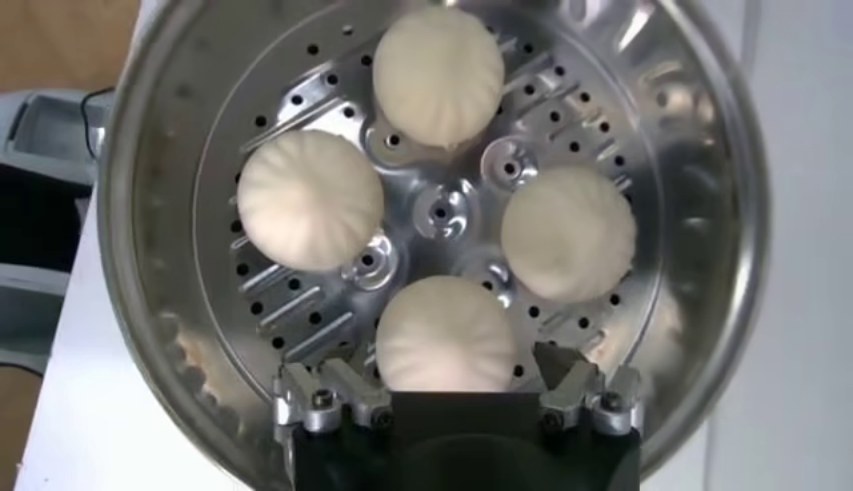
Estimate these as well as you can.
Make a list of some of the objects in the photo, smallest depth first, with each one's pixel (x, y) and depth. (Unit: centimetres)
white steamed bun: [437, 332], 21.1 cm
white steamed bun: [308, 200], 21.2 cm
white steamed bun: [568, 234], 22.0 cm
white steamed bun: [439, 72], 23.2 cm
metal steamer pot: [647, 92], 25.0 cm
gray plastic device: [41, 132], 93.2 cm

